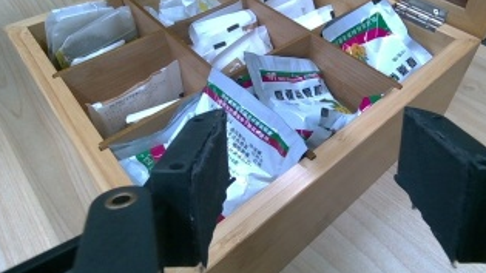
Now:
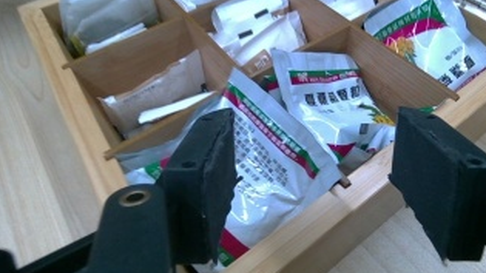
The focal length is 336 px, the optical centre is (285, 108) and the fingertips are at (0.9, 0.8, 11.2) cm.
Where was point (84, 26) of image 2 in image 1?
[68, 43]
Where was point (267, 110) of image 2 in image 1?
[243, 102]
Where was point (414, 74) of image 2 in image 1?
[367, 72]
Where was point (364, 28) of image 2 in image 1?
[323, 35]
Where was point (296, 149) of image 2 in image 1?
[268, 133]
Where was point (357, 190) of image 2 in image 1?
[321, 161]
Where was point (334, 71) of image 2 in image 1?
[299, 73]
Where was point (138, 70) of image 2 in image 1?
[122, 79]
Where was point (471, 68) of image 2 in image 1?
[414, 67]
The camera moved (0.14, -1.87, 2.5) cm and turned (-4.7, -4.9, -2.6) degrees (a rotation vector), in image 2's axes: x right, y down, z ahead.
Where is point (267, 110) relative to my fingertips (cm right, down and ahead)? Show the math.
In image 1: (243, 102)
Lens distortion: small
Corrected for the turn = (243, 102) rotated by (4.7, 4.9, 2.6) degrees = (273, 73)
Disparity in y = 73 − 110 = -37 px
Pixels from centre = 73 − 108 = -35 px
Depth = (focal length × move down − pixels from centre × move ahead) / disparity = (336 × (-1.87) − (-35) × 2.5) / (-37) = (-628.32 − (-87.5)) / (-37) = -540.82 / (-37) = 14.6 cm
Right of the camera = (x − centre x) × depth / focal length = (267 − 285) × 14.6 / 336 = -0.8 cm
Down from the camera = (y − centre y) × depth / focal length = (110 − 108) × 14.6 / 336 = 0.1 cm
Offset = (right, down, depth) − fingertips = (-0.8, 0.1, 14.6) − (0.9, 0.8, 11.2) = (-1.7, -0.7, 3.4) cm
Between the fingers? no
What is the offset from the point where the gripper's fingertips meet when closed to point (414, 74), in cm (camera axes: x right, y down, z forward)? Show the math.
In image 1: (367, 72)
Lens distortion: small
Corrected for the turn = (367, 72) rotated by (4.7, 4.9, 2.6) degrees = (402, 47)
Disparity in y = 47 − 74 = -27 px
Pixels from centre = 47 − 108 = -61 px
Depth = (focal length × move down − pixels from centre × move ahead) / disparity = (336 × (-1.87) − (-61) × 2.5) / (-27) = (-628.32 − (-152.5)) / (-27) = -475.82 / (-27) = 17.6 cm
Right of the camera = (x − centre x) × depth / focal length = (414 − 285) × 17.6 / 336 = 6.8 cm
Down from the camera = (y − centre y) × depth / focal length = (74 − 108) × 17.6 / 336 = -1.8 cm
Offset = (right, down, depth) − fingertips = (6.8, -1.8, 17.6) − (0.9, 0.8, 11.2) = (5.9, -2.6, 6.4) cm
Between the fingers? no
